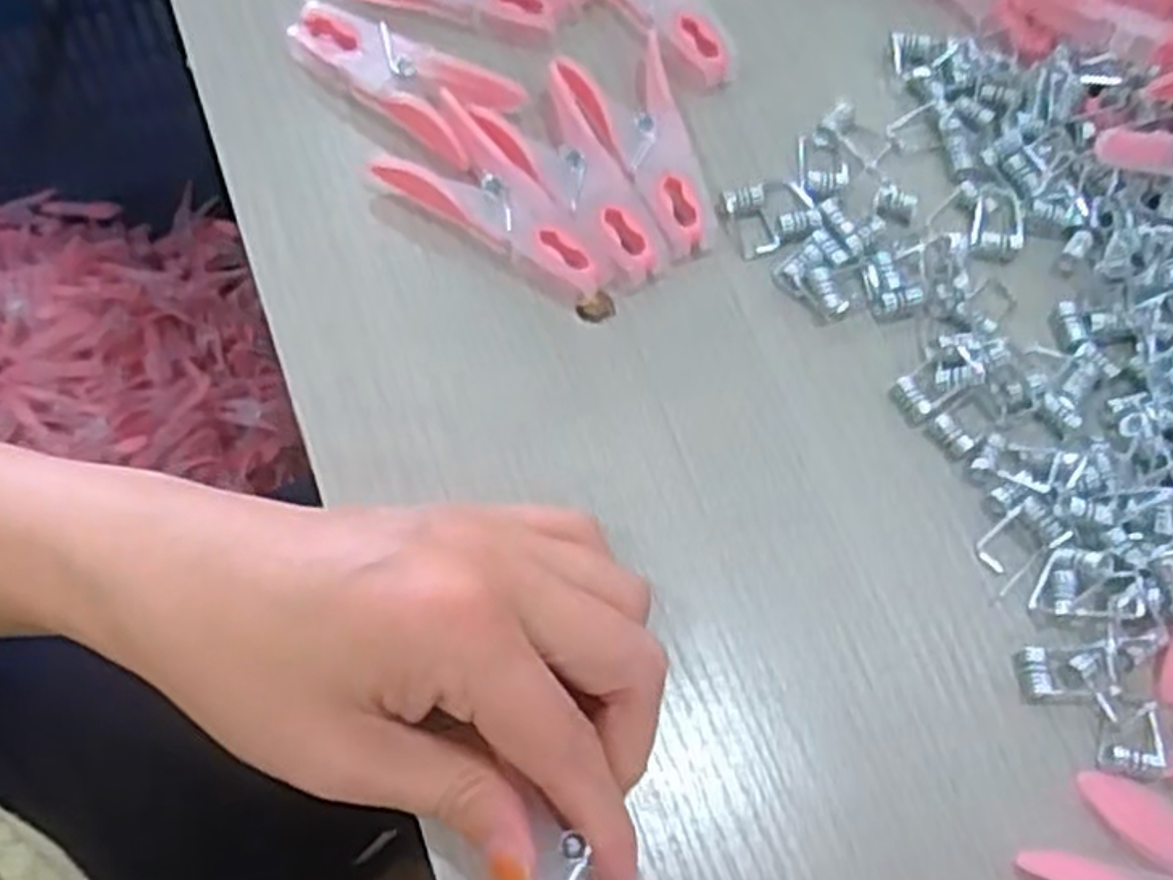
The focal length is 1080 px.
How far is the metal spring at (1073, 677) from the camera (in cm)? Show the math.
Opposite edges: (1014, 674), (1119, 671)
Actual size ~ 2.8 cm
Size in pixels = sqrt((1119 - 1014)**2 + (674 - 671)**2) = 105 px
Depth = focal length * actual size / size in pixels = 1080 * 2.8 / 105 = 28.8 cm
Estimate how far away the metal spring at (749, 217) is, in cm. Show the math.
Opposite edges: (741, 186), (756, 260)
Actual size ~ 2.4 cm
Size in pixels = sqrt((756 - 741)**2 + (260 - 186)**2) = 76 px
Depth = focal length * actual size / size in pixels = 1080 * 2.4 / 76 = 34.1 cm
